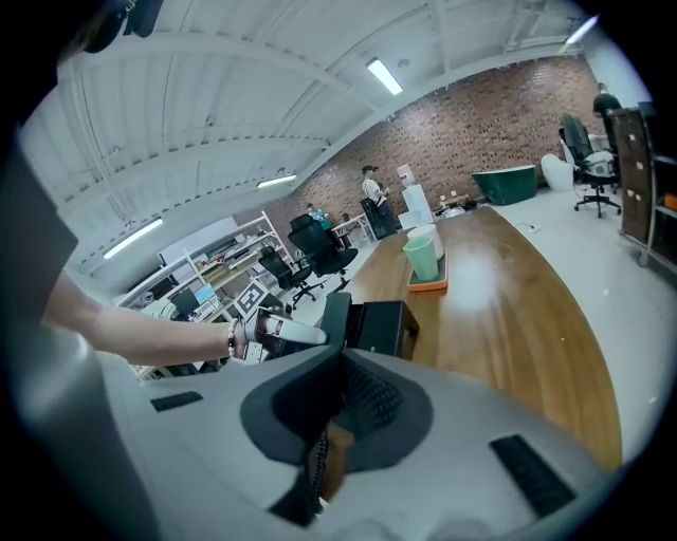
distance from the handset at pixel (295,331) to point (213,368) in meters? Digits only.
1.58
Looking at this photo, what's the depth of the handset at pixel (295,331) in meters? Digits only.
0.23
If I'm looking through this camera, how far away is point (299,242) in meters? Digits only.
1.96
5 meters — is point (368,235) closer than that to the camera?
yes
